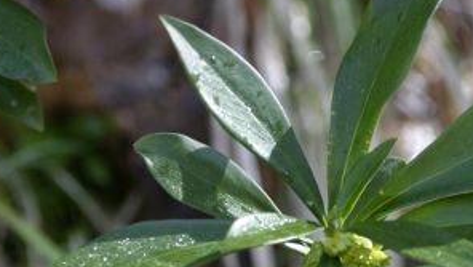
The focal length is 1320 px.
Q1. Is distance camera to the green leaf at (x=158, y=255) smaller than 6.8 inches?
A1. no

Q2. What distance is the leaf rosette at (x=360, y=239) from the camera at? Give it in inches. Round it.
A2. Approximately 13 inches.

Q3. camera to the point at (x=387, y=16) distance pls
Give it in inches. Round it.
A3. The camera is 13 inches from the point at (x=387, y=16).

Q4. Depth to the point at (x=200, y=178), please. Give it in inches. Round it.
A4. Around 13 inches.

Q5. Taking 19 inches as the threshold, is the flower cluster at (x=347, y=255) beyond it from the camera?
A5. no

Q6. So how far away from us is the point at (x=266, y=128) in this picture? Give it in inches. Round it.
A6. Close to 13 inches.

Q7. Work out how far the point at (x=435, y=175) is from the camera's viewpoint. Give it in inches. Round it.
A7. The depth is 13 inches.

